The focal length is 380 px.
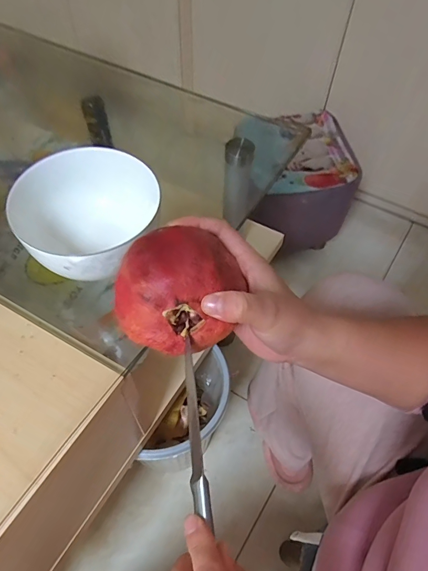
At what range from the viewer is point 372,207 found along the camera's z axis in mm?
1234

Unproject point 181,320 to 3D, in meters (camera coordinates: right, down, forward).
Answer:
(-0.024, 0.029, 0.274)

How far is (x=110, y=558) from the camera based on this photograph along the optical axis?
618mm

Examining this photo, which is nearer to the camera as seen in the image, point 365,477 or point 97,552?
point 365,477

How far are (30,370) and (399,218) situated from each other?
3.828 ft

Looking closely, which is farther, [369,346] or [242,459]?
[242,459]

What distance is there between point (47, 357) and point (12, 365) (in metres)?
0.034

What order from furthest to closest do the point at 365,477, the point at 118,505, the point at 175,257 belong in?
1. the point at 118,505
2. the point at 365,477
3. the point at 175,257

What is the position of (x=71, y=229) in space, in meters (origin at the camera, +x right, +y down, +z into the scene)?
(-0.153, -0.051, 0.421)

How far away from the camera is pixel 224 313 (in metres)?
0.248

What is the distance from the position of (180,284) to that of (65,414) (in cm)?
17.6

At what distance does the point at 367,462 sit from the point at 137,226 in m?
0.392

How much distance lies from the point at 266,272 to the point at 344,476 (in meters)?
0.333

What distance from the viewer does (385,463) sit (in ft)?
1.388

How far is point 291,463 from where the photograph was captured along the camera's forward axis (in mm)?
693

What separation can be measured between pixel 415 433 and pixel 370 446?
53mm

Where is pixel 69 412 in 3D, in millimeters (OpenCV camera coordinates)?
(-132, 118, 322)

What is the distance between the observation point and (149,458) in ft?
1.662

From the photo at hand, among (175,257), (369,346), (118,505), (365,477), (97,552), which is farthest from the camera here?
(118,505)

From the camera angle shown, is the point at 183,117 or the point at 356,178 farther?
the point at 183,117

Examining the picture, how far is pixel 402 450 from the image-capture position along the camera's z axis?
16.52 inches

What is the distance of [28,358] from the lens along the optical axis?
1.165 ft

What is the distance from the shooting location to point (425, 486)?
0.850 feet
